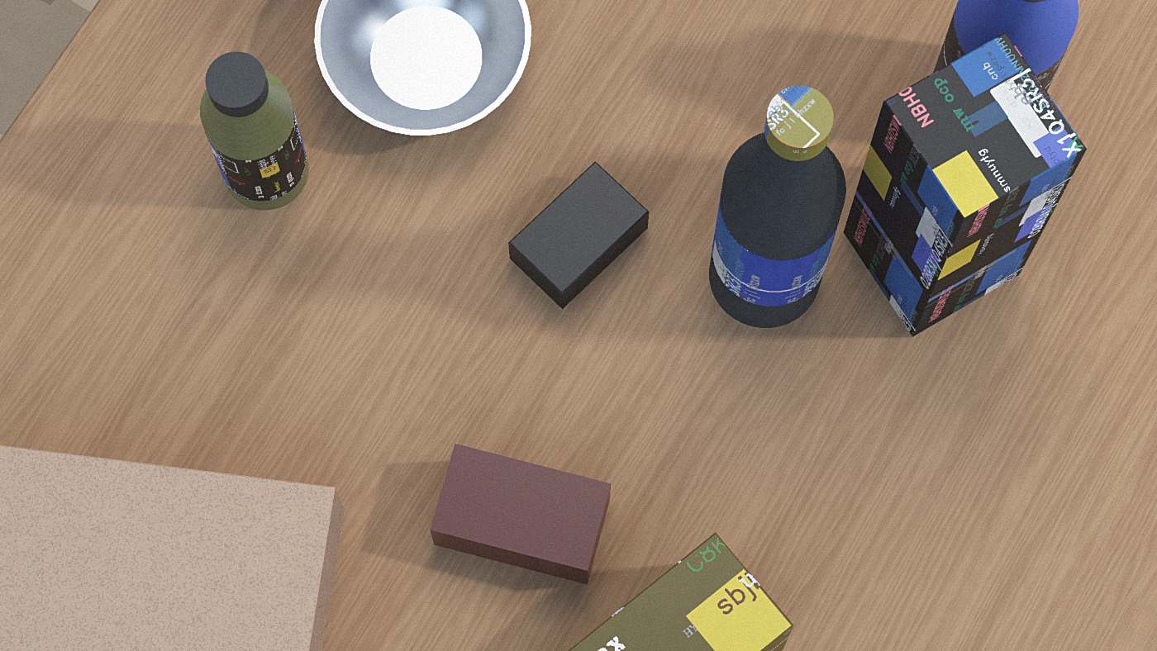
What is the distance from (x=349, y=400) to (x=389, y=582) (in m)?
0.100

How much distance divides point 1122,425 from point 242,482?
1.512 ft

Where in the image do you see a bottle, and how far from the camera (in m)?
[778, 213], 1.211 m

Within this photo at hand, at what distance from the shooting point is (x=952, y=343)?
136.0 centimetres

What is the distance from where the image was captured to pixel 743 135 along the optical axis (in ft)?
4.574

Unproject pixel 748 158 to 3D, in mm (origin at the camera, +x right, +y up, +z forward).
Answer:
(81, 79, 1213)

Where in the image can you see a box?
[578,235]

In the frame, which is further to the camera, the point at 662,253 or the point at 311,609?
the point at 662,253

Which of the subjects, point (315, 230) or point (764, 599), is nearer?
point (764, 599)

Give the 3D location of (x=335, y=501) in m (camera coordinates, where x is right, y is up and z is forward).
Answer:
(-0.123, -0.089, 1.290)

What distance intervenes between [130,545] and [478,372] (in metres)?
0.207

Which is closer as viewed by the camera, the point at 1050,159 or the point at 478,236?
the point at 1050,159

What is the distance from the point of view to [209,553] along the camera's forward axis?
4.179 ft

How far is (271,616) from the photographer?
1.264 metres

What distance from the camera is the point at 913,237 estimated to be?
1.264 meters

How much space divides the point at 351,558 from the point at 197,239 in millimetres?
195

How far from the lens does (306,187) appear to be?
1.385m

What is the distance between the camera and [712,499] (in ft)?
4.381

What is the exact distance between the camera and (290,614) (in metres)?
1.265
